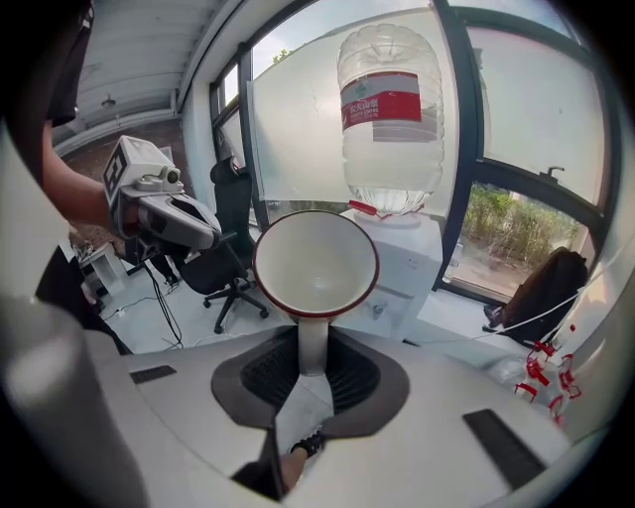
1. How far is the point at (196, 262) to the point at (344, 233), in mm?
1303
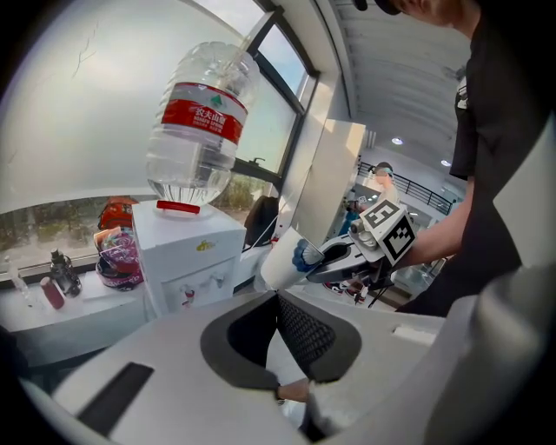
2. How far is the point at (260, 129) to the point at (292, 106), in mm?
531
